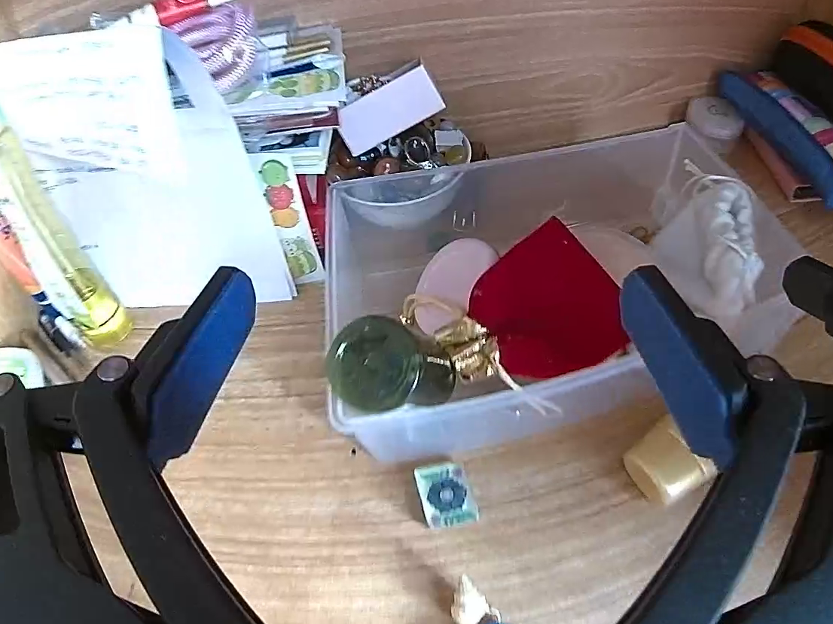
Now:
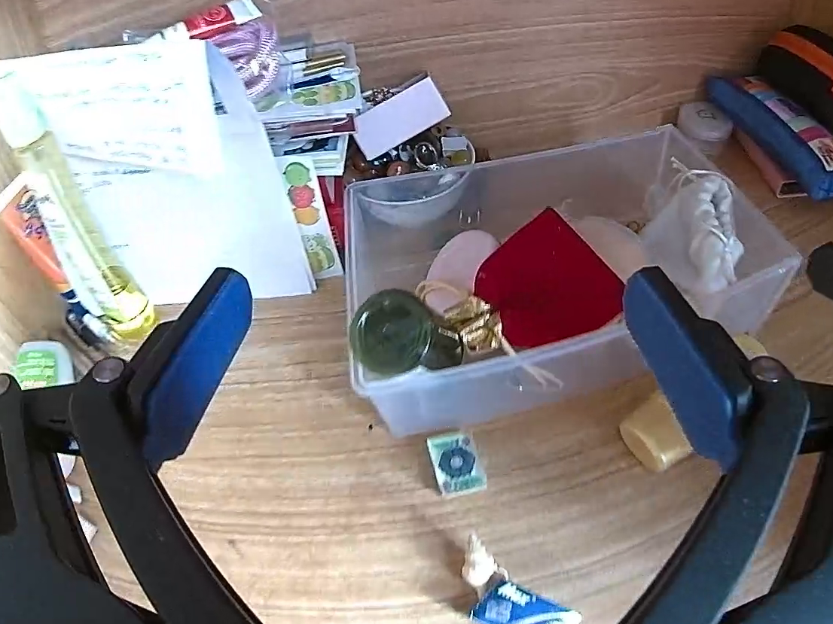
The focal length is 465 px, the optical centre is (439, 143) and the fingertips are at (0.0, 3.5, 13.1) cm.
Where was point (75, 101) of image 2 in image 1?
[32, 95]
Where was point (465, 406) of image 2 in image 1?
[457, 433]
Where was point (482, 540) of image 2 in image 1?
[473, 579]
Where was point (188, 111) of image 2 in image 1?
[144, 108]
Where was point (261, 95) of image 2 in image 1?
[236, 85]
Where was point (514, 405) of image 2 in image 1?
[510, 432]
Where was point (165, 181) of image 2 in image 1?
[133, 179]
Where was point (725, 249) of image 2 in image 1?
[745, 266]
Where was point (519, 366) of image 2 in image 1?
[519, 401]
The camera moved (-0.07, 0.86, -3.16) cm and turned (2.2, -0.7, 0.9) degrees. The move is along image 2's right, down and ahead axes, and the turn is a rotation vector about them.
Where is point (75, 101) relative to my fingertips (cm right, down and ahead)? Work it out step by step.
Match in image 1: (32, 95)
Lens distortion: too large to triangulate
Depth ≈ 20.1 cm
Right of the camera ≈ -20.4 cm
Down from the camera ≈ -2.4 cm
From the fingertips = (right, down, depth) - fingertips = (-20.4, -2.4, 20.1) - (0.0, 3.5, 13.1) = (-20.4, -5.9, 7.0) cm
Between the fingers? no
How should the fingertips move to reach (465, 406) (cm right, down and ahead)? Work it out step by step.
Match in image 1: (457, 433)
Lens distortion: too large to triangulate
Depth ≈ 21.4 cm
Right of the camera ≈ 1.4 cm
Down from the camera ≈ 13.8 cm
From the fingertips = (right, down, depth) - fingertips = (1.4, 13.8, 21.4) - (0.0, 3.5, 13.1) = (1.4, 10.3, 8.3) cm
Between the fingers? no
